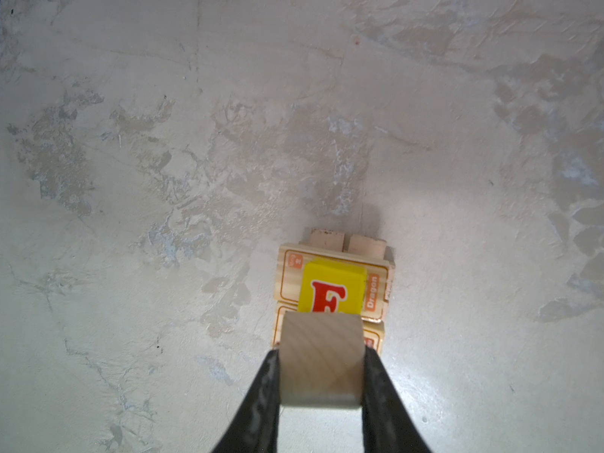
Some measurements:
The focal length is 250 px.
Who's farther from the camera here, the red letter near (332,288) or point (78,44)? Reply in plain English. When the red letter near (332,288) and point (78,44) are compared by camera distance, the farther is point (78,44).
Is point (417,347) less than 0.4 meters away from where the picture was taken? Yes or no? Yes
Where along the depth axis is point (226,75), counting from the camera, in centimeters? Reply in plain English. Seen from the camera, point (226,75) lies at a depth of 22.9 centimeters.
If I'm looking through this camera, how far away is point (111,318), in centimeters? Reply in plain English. Point (111,318) is at a depth of 27.6 centimeters.
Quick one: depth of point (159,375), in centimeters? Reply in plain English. Looking through the camera, point (159,375) is about 26.2 centimeters away.
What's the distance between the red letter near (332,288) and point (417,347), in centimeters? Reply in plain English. The red letter near (332,288) and point (417,347) are 12.3 centimeters apart.
